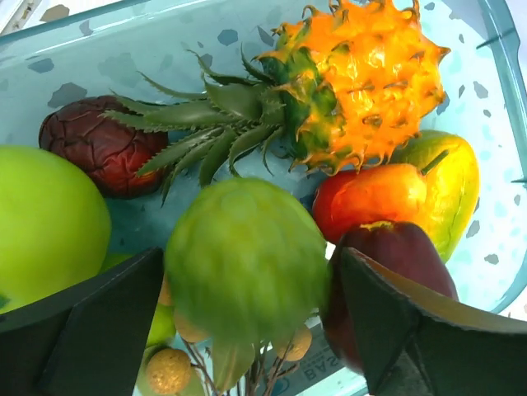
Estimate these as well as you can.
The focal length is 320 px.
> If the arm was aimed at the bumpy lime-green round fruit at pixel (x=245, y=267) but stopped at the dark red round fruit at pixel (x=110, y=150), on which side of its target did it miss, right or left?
Left.
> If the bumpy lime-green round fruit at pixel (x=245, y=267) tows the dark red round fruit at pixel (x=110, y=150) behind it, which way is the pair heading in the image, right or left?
Right.
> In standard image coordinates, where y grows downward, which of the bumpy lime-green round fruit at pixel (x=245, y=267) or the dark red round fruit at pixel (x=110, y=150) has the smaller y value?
The dark red round fruit.
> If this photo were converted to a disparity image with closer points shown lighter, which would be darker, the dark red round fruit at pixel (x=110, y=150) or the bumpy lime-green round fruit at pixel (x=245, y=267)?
The dark red round fruit.
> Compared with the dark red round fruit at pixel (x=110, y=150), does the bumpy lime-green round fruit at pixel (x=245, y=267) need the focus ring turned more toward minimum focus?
Yes.
